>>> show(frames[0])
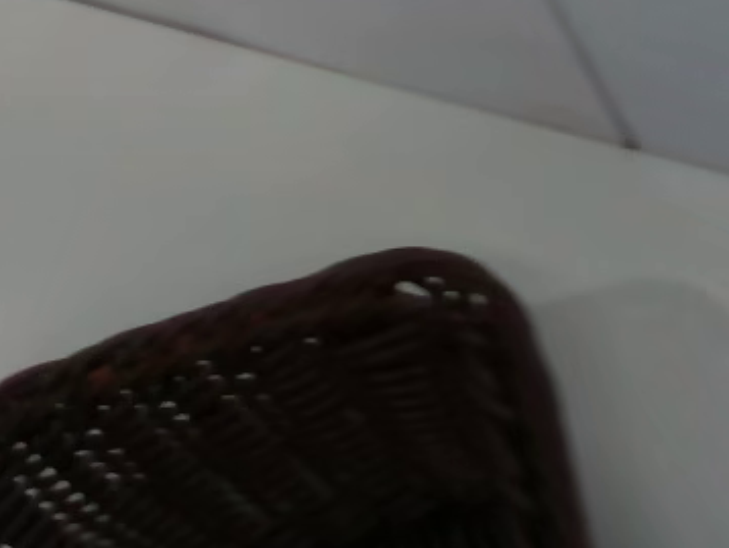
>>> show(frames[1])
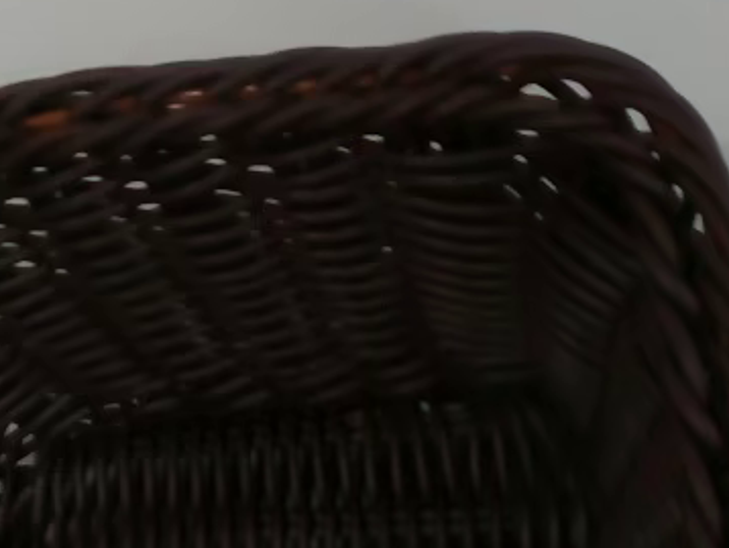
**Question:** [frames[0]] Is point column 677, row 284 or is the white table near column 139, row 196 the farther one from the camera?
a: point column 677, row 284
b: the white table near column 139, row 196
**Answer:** b

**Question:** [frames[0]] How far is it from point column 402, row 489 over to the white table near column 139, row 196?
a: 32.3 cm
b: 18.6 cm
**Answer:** b

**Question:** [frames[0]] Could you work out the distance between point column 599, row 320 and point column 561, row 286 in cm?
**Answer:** 1.9 cm

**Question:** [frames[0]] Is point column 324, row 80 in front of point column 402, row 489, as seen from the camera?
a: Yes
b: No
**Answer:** b

